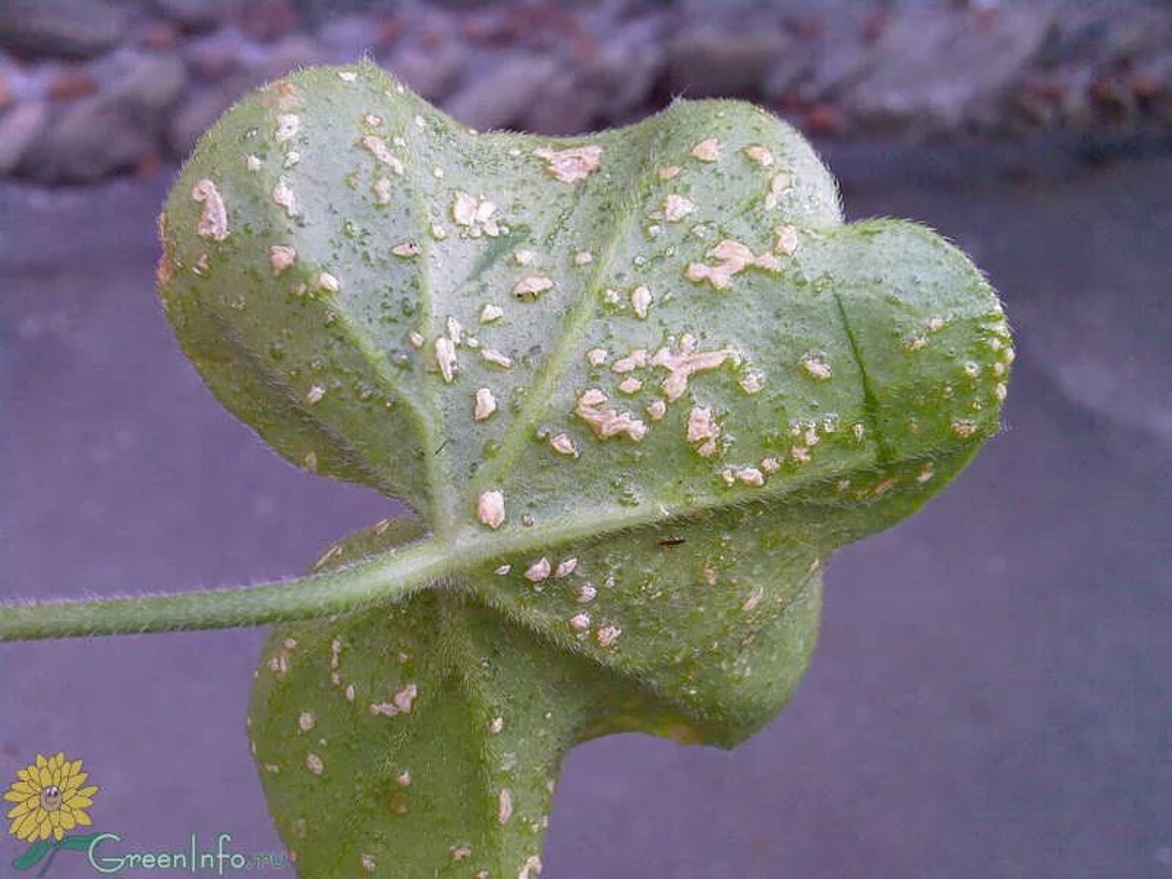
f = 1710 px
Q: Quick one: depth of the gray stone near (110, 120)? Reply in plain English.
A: Looks like 0.925 meters.
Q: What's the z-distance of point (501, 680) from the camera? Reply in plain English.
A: I'd say 0.508 meters.
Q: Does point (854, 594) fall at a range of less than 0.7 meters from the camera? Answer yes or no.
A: no
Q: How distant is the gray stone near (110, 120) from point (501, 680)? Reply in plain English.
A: approx 0.536 meters
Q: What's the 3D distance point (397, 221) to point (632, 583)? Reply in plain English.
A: approx 0.125 meters
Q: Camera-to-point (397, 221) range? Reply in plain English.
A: Estimated at 0.498 meters.
